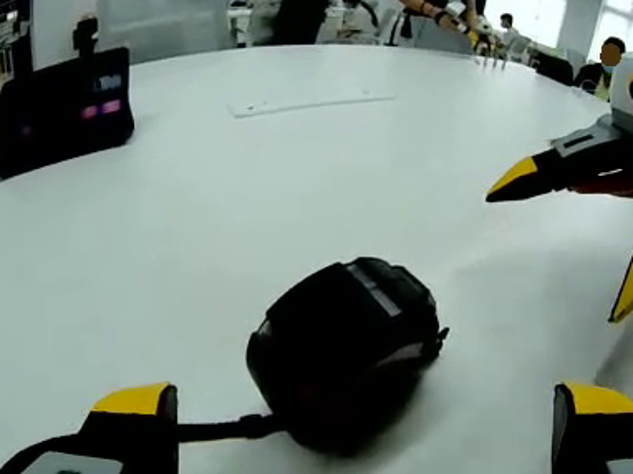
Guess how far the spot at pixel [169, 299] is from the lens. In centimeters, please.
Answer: about 22.9 cm
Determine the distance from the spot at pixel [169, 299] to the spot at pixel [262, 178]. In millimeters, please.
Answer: about 171 mm
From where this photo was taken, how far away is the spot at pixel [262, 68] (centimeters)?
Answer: about 74.3 cm
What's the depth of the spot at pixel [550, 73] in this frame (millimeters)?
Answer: about 1475 mm
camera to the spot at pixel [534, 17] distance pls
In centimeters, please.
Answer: about 410.8 cm
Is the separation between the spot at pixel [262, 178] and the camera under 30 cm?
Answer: no
